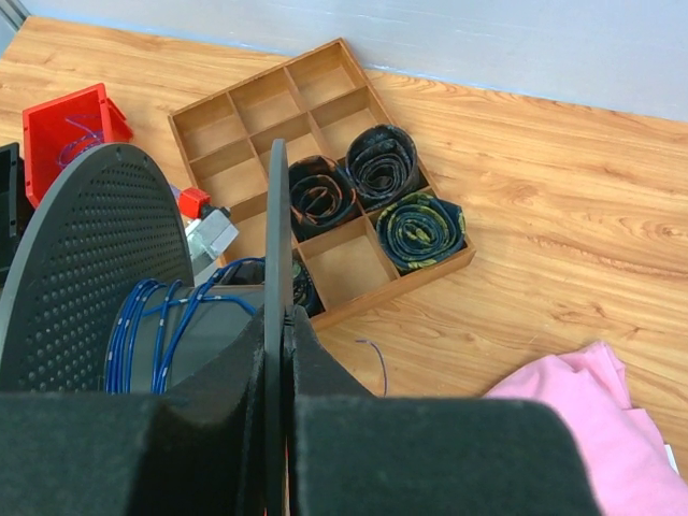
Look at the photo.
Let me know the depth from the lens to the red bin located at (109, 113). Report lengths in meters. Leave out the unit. 0.575
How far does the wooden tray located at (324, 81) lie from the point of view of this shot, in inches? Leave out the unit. 25.8
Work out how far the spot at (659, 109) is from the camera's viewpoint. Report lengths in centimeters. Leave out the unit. 59.0
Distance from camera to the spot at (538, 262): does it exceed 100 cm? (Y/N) N
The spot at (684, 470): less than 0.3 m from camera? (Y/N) N
